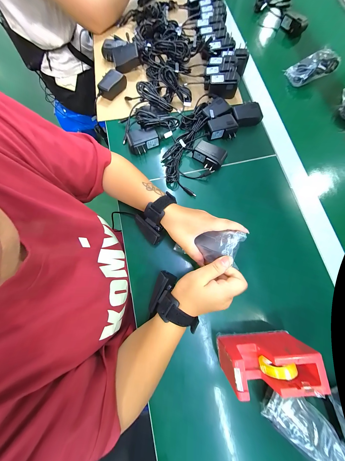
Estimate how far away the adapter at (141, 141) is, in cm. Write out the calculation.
Edges: (127, 141), (159, 141)
Real size ~ 7.7 cm
Size in the image = 159 - 127 = 32 px
Focal length ~ 150 px
Distance = focal length * real size / size in the image = 150 * 7.7 / 32 = 36.1 cm
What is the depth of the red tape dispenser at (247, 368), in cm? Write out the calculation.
Edges: (222, 369), (323, 362)
Real size ~ 16.4 cm
Size in the image = sqrt((323 - 222)**2 + (369 - 362)**2) = 101 px
Distance = focal length * real size / size in the image = 150 * 16.4 / 101 = 24.4 cm
